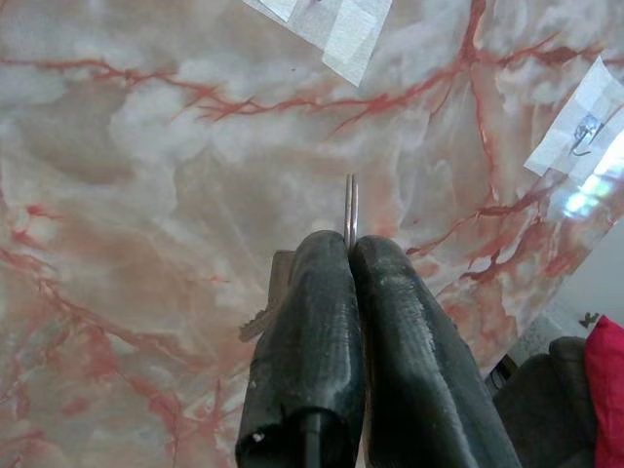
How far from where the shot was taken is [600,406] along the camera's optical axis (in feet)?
2.717

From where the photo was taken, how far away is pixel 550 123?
35.9cm

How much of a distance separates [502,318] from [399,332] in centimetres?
49.3

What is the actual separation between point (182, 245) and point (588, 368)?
0.970 m

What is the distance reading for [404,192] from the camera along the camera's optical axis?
1.107 ft

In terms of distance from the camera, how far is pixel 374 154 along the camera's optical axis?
305 millimetres

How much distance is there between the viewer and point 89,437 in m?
0.364

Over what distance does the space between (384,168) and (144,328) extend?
0.232 m

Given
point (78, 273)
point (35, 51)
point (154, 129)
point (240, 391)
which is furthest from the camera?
point (240, 391)

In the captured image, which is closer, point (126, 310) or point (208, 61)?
point (208, 61)

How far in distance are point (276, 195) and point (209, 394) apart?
0.220 metres

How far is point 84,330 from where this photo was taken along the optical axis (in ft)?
0.983

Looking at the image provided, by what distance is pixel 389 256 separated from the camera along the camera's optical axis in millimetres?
81

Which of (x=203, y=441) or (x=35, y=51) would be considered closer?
(x=35, y=51)

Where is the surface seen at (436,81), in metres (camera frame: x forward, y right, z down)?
(0.290, 0.094, -0.110)

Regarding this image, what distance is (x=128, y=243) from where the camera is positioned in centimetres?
27.4

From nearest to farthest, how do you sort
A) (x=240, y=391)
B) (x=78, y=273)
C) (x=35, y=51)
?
(x=35, y=51)
(x=78, y=273)
(x=240, y=391)

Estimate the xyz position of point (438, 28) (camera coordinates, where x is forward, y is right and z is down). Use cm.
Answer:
(26.8, 8.9, -13.8)

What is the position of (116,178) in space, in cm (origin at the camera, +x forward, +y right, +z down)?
(24.8, -12.2, -3.2)

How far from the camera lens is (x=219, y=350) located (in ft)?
1.168

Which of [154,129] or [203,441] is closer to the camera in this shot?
[154,129]

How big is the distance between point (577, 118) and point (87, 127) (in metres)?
0.412

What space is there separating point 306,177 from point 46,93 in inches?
6.54
